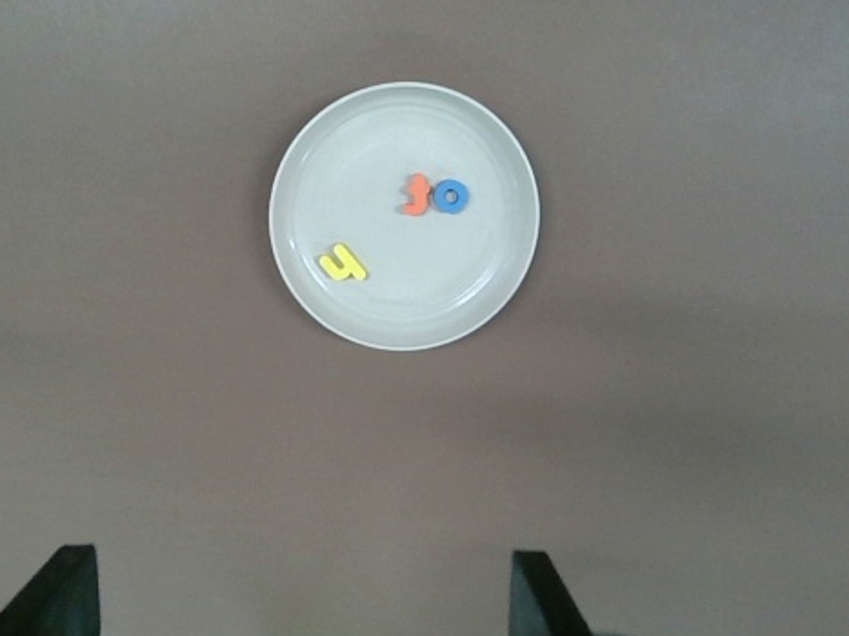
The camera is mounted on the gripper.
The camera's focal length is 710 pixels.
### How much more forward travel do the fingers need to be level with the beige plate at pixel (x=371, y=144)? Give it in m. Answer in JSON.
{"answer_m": 0.377}

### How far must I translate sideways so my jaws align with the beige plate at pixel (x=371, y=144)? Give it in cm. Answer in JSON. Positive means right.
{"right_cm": 2.5}

